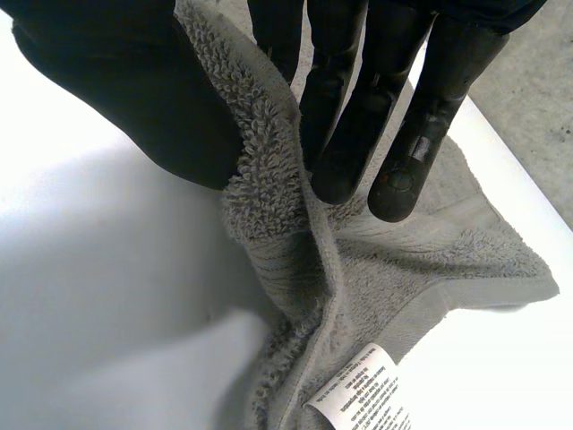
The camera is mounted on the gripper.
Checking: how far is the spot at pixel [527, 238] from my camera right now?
45 cm
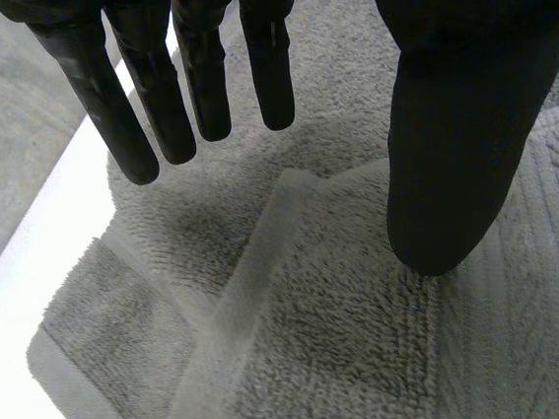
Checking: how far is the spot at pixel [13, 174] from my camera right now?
53 cm
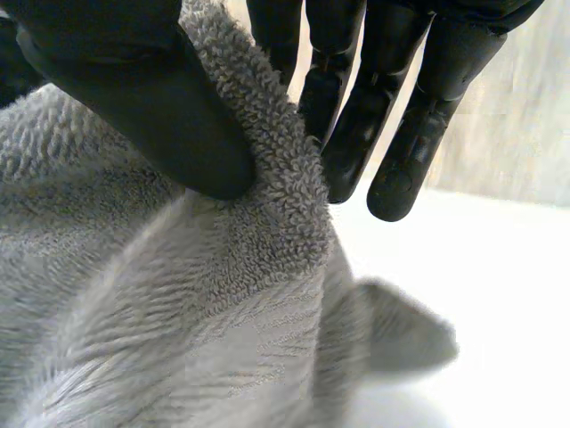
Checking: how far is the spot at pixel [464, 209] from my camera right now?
53 cm
